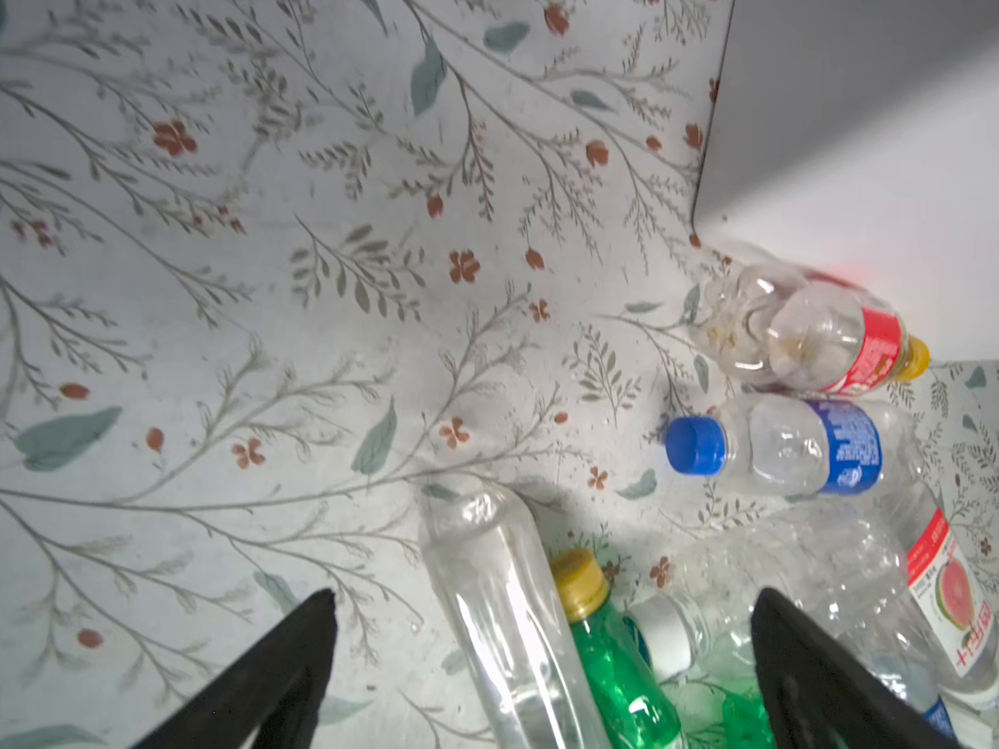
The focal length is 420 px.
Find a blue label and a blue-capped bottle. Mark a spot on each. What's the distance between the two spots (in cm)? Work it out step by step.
Blue label: pixel (855, 448), depth ≈ 23.0 cm
Blue-capped bottle: pixel (780, 445), depth ≈ 22.1 cm
Difference across the image ≈ 4.7 cm
Depth difference = 23.0 - 22.1 = 0.9 cm
Total distance = sqrt(difference across the image^2 + depth difference^2) = sqrt(4.7^2 + 0.9^2) = 4.8 cm
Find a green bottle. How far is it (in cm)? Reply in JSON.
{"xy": [639, 716], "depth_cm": 17.4}
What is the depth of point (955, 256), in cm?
21.2
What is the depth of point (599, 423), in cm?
23.9
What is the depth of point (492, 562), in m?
0.151
